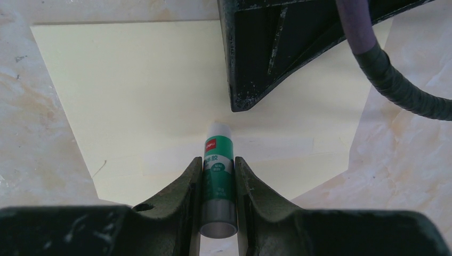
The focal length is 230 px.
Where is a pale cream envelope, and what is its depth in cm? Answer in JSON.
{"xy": [137, 72], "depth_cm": 14.5}
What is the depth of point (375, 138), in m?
0.207
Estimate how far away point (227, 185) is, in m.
0.125
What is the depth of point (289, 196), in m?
0.227
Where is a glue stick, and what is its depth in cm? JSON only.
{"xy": [218, 212], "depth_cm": 11.0}
